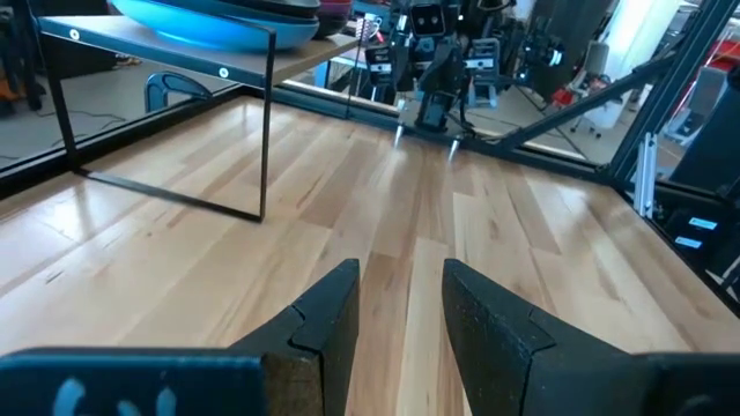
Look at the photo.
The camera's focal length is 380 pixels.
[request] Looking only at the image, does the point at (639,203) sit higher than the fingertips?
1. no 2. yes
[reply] 2.
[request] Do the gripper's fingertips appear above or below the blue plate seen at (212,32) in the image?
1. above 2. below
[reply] 2.
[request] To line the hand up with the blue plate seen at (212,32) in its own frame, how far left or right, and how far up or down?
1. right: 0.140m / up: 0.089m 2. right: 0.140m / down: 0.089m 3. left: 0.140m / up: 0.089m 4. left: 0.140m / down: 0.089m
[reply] 3.
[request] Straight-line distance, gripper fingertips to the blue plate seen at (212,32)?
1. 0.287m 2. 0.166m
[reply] 1.
